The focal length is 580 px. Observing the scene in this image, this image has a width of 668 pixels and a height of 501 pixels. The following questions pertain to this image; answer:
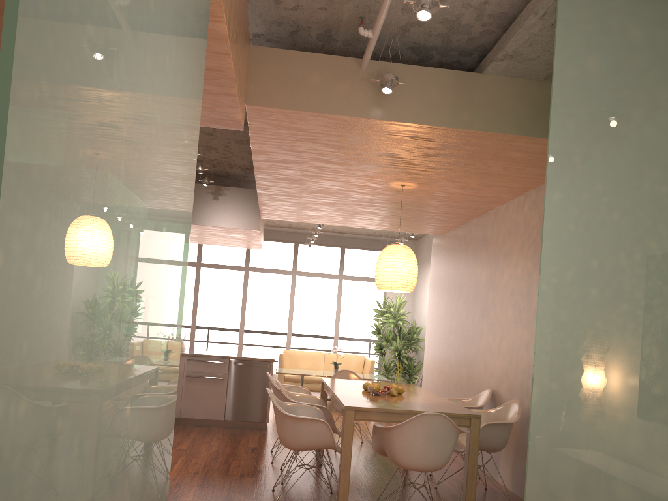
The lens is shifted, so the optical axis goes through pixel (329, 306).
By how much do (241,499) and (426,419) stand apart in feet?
5.30

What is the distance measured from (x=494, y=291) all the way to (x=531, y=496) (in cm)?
351

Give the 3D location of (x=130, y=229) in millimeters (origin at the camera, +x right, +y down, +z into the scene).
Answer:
(-397, -153, 1150)

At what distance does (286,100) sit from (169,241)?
254cm

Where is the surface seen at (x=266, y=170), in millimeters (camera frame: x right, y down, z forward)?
(-595, -1279, 5421)

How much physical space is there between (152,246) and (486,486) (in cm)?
481

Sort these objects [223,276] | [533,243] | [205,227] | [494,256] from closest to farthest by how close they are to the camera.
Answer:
[533,243] → [494,256] → [205,227] → [223,276]

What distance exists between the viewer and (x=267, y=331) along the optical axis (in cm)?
1238

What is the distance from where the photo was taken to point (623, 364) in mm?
2890

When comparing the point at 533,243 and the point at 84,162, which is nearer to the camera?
the point at 84,162

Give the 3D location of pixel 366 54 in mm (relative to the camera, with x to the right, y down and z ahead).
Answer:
(237, -1599, 3654)

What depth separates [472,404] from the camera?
19.9ft

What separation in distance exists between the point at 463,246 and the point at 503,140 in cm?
320

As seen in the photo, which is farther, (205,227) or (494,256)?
(205,227)

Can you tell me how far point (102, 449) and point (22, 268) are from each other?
510 millimetres

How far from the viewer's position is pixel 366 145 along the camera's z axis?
4430 millimetres

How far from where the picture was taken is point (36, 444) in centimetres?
76

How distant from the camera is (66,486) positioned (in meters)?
0.89

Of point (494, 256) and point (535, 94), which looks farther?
point (494, 256)

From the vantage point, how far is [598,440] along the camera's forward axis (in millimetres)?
2866

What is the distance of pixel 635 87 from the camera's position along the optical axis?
115 inches

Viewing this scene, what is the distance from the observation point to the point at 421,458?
156 inches

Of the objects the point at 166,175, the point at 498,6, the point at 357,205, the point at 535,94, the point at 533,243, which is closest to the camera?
the point at 166,175
